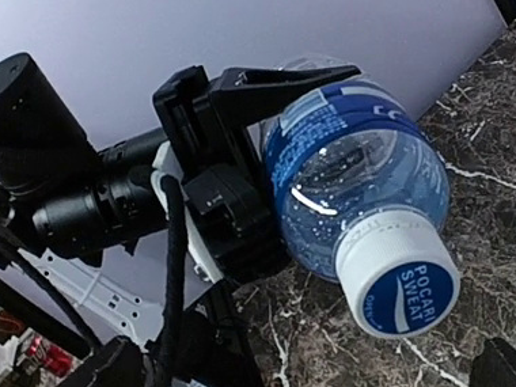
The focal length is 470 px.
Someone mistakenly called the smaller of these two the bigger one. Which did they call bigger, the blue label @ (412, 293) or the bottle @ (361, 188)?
the blue label
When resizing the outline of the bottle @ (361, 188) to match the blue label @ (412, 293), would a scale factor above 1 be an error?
yes
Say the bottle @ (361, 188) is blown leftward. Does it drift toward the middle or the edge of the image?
the middle
